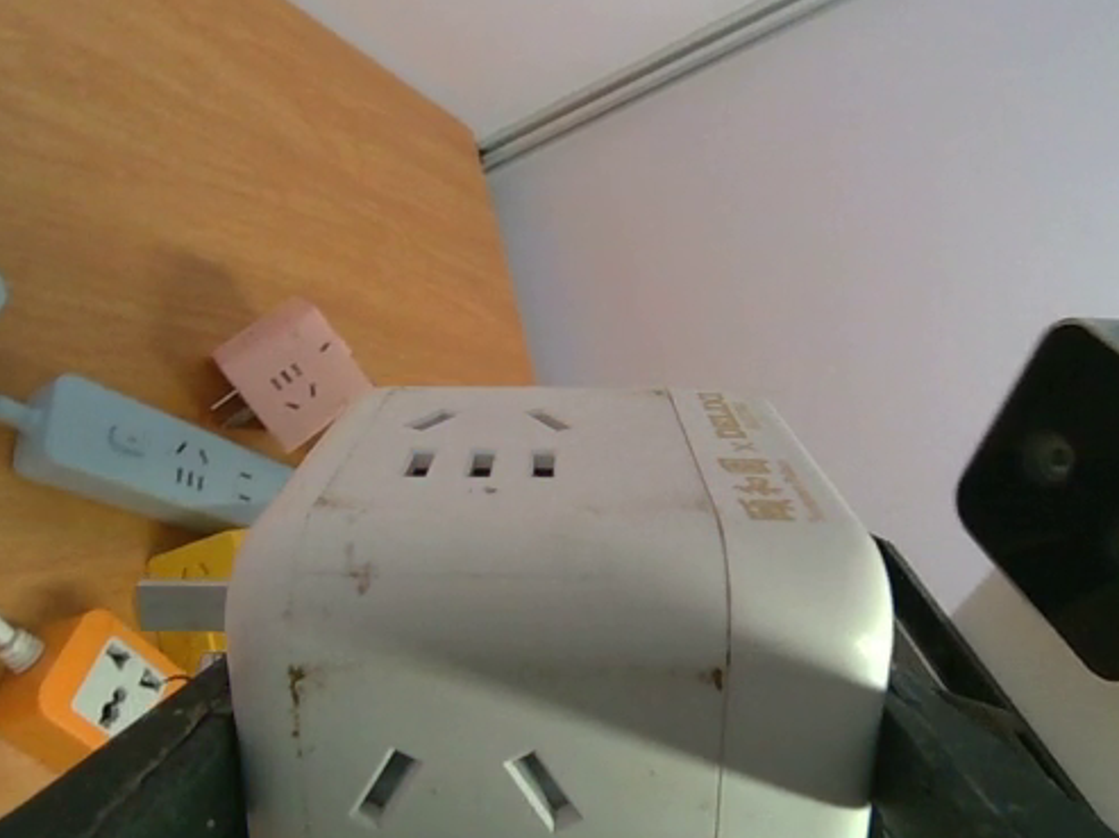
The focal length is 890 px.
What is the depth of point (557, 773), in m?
0.076
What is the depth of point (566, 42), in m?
0.865
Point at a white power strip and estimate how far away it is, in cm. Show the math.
Position in the image: (561, 639)
Edges: (230, 664), (886, 664)
Span in the image = 886 - 230 = 656 px
Actual span ≈ 5.6 cm
Depth = focal length · actual span / span in the image = 890 · 5.6 / 656 = 7.6 cm
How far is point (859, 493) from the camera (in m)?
0.803
